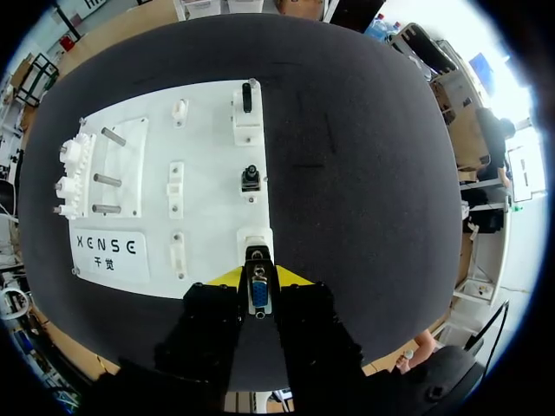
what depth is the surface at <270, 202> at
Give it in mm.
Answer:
Approx. 190 millimeters.
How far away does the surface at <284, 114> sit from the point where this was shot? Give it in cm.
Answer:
Approx. 20.0 centimeters.
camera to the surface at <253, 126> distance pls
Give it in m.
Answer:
Approx. 0.166 meters.
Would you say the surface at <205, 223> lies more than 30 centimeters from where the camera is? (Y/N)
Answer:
N.
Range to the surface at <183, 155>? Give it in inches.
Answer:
Approx. 6.9 inches.
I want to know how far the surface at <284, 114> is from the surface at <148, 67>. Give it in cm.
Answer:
Approx. 23.7 centimeters.
